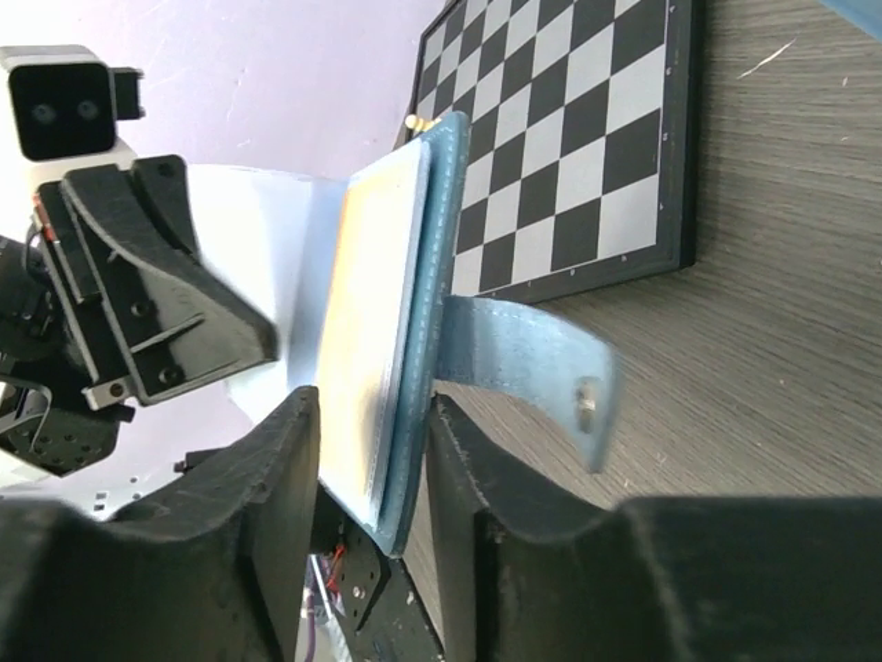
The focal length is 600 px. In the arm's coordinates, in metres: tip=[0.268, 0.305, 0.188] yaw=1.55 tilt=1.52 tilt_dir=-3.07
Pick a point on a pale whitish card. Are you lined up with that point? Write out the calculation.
Pale whitish card: at (370, 295)
Going straight down, the gripper lands at: (371, 400)
Gap right in the image: about 0.003 m
Gap up in the image: about 0.029 m
Image right, in the arm's axes = (cos(yaw), sin(yaw)) = (cos(1.55), sin(1.55)) = (0.021, 1.000)
Image up, in the arm's axes = (-sin(yaw), cos(yaw)) = (-1.000, 0.021)
Move = gap right * image right + gap up * image up = 0.003 * (0.021, 1.000) + 0.029 * (-1.000, 0.021) = (-0.029, 0.004) m
New position = tip + move = (0.268, 0.305) + (-0.029, 0.004) = (0.239, 0.309) m
Distance to move = sqrt((-0.029)^2 + 0.004^2) = 0.029 m
Lined up (within 0.02 m)? 0.029 >= 0.02, so no
